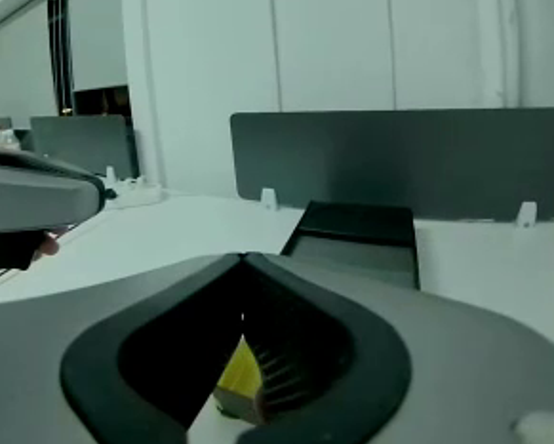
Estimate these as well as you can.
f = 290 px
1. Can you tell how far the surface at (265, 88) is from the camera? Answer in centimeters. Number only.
74
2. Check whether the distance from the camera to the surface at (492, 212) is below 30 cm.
no
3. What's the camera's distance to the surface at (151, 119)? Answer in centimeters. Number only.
89
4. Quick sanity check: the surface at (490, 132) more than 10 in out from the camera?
yes
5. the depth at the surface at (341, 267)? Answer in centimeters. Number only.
46
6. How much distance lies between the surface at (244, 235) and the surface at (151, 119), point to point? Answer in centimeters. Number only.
57
